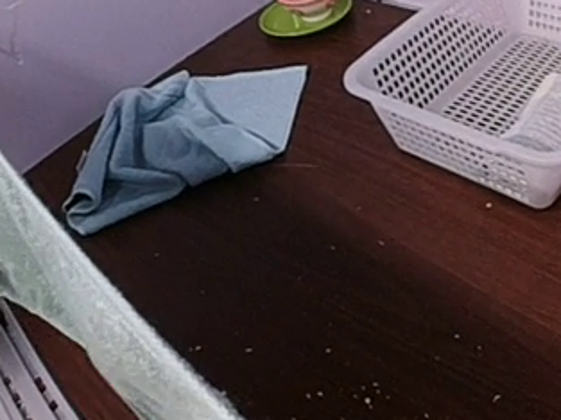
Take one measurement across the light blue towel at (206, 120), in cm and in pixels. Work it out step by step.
True span ≈ 32.0 cm
Edges: (80, 173), (303, 80)
Apparent span = sqrt((303 - 80)^2 + (173 - 80)^2) = 242 px
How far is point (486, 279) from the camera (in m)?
0.508
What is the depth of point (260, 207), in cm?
66.0
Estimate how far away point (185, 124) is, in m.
0.735
